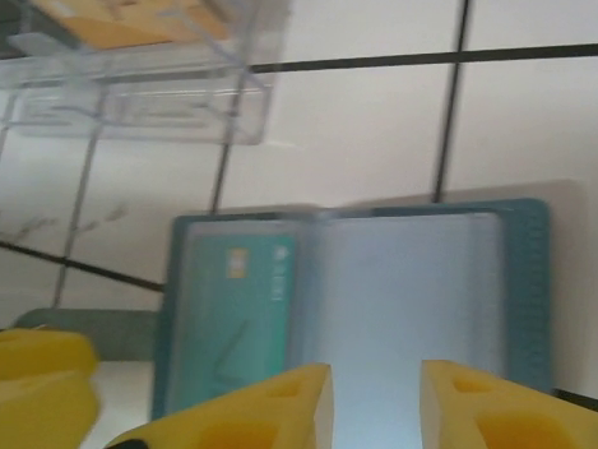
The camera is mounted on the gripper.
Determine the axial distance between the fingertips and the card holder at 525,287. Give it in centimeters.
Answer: Approx. 4.2 cm
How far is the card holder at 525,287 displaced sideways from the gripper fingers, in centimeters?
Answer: 4.1 cm right
